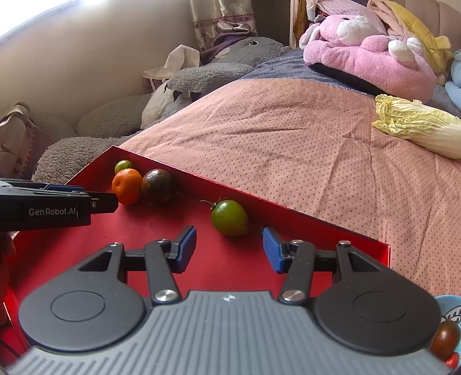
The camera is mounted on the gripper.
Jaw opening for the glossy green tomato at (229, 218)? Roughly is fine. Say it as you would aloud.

thirty-two millimetres

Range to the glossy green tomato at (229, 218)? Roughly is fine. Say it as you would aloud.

one hundred seventy-nine millimetres

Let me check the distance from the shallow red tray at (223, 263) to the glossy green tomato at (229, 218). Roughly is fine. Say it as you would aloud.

forty millimetres

